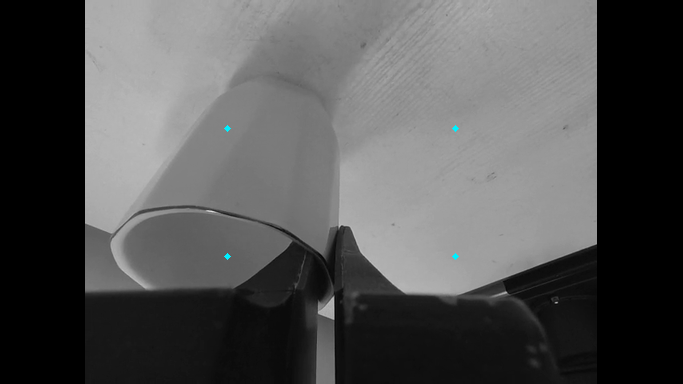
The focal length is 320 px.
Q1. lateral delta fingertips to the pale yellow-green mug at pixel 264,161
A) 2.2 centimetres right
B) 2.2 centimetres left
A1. B

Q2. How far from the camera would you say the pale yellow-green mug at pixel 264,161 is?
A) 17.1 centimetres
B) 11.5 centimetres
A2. B

